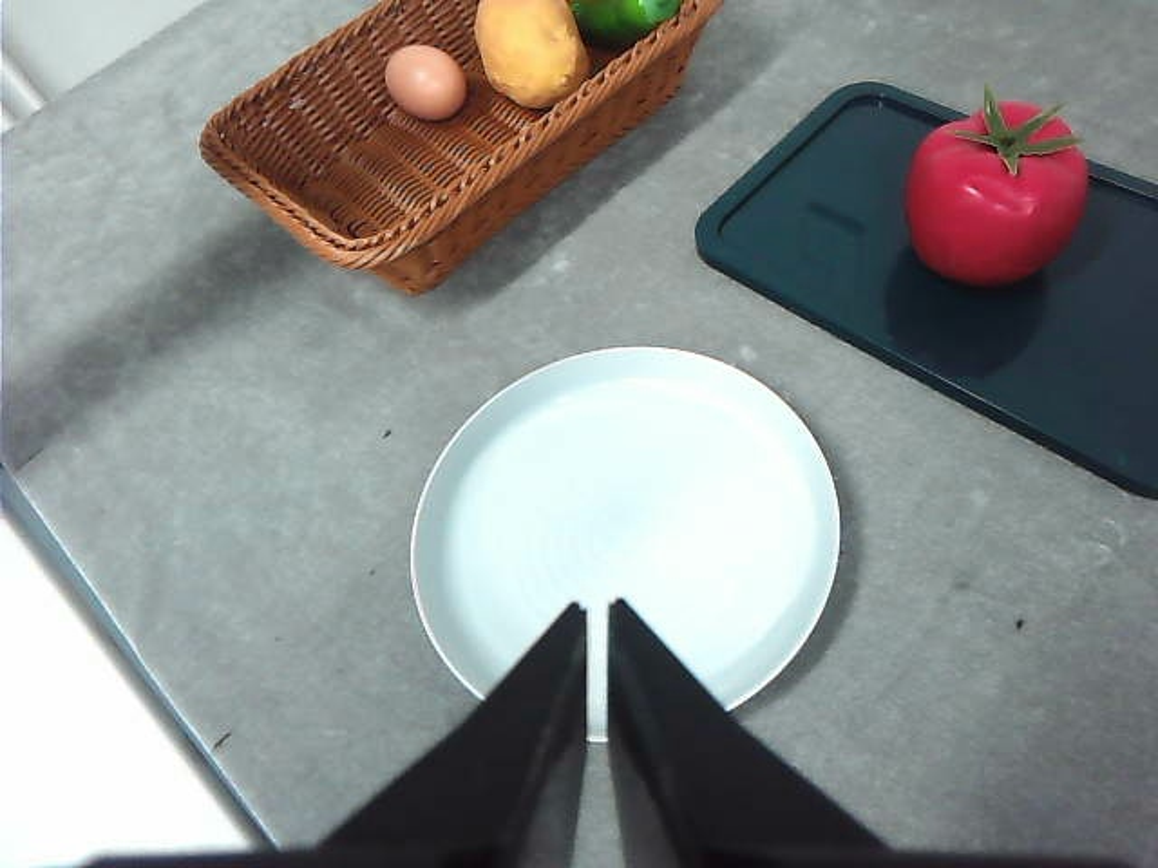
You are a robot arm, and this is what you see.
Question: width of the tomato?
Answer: approximately 75 millimeters

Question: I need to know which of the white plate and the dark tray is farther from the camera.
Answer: the dark tray

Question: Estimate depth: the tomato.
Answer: approximately 351 millimeters

